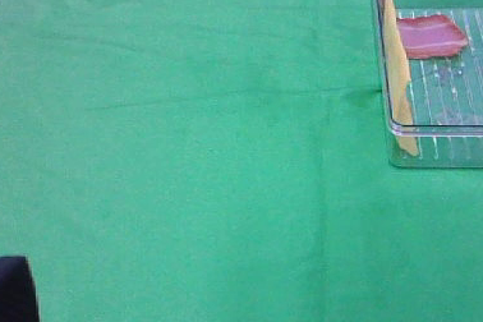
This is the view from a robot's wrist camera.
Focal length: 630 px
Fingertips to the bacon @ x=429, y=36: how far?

42.8 cm

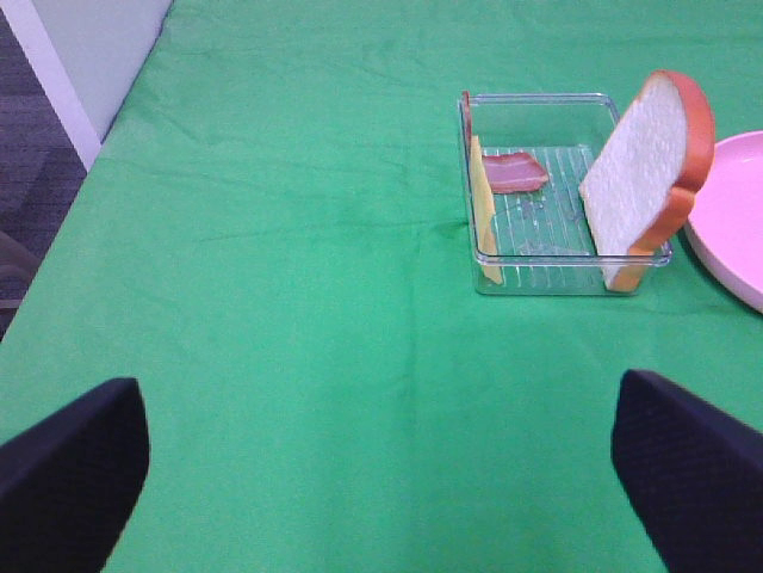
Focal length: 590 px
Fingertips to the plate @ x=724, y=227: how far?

44.6 cm

